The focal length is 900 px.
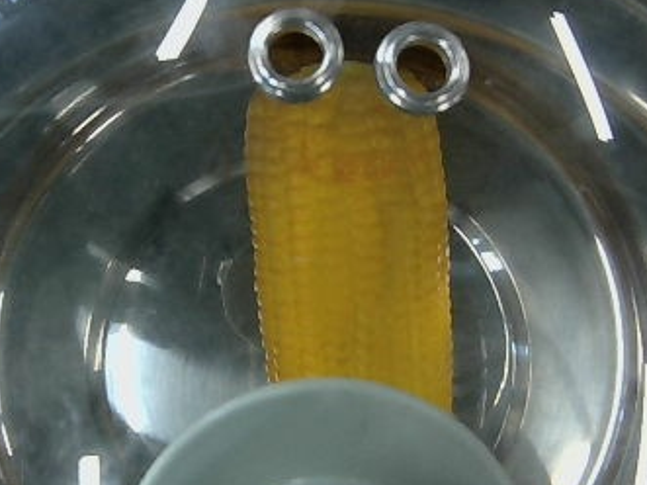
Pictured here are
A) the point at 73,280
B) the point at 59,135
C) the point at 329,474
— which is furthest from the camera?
the point at 73,280

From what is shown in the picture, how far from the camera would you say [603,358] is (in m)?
0.270

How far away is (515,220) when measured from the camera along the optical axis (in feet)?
0.877

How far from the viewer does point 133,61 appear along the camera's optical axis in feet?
0.641

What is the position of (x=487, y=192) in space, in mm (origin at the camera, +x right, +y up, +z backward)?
(47, 14, -264)

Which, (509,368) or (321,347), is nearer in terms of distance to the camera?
(321,347)

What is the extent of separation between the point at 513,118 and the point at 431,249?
0.041 meters

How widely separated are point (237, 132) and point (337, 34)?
2.29 inches

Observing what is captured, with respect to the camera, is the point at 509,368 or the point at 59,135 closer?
the point at 59,135

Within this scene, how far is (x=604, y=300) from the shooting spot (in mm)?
264

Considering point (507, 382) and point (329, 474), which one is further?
point (507, 382)

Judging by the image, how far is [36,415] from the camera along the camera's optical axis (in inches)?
9.99

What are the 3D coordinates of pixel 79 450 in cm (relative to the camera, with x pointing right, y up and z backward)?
(-7.3, -6.2, -26.7)

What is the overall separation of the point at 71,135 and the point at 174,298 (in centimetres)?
7.8

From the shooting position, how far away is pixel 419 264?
225 millimetres

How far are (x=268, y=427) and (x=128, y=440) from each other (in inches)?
5.45

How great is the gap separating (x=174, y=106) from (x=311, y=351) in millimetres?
69

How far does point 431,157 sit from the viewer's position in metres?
0.223

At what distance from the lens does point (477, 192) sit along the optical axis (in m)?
0.264

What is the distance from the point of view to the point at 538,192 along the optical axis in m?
0.258

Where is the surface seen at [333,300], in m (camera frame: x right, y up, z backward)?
(0.002, -0.014, -0.221)

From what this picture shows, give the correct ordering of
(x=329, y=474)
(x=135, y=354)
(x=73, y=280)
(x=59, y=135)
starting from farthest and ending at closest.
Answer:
(x=135, y=354) > (x=73, y=280) > (x=59, y=135) > (x=329, y=474)

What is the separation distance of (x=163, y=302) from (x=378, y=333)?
0.269 feet
